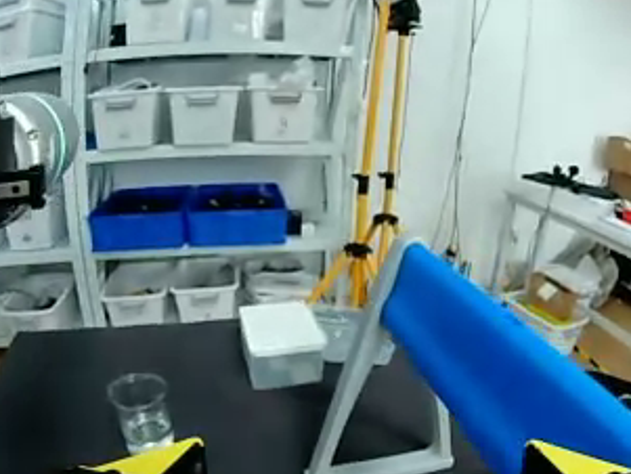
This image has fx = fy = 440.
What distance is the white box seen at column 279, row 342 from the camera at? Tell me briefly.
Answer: Estimated at 58cm.
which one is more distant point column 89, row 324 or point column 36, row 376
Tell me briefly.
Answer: Point column 89, row 324, by depth.
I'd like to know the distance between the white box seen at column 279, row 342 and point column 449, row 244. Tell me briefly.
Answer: About 230cm, straight-line.
